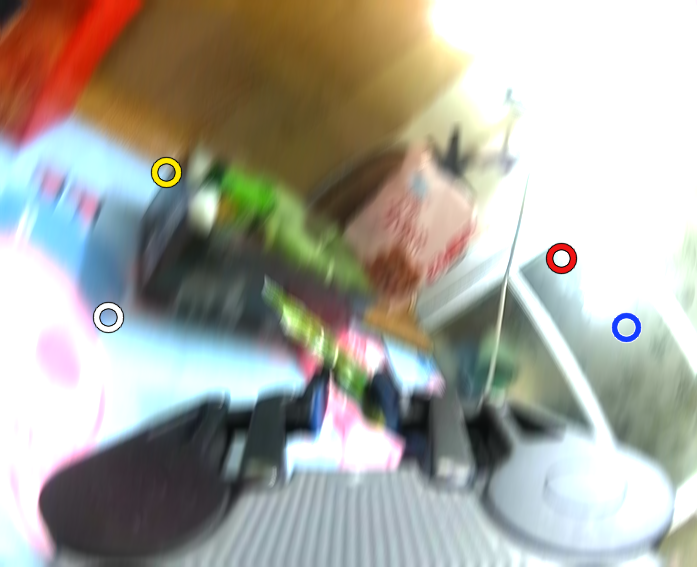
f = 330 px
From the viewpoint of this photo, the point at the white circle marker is 0.160 m away.
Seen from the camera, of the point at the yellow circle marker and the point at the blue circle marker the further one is the point at the blue circle marker.
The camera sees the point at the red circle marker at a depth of 0.639 m.
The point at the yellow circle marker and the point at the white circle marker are 0.216 m apart.
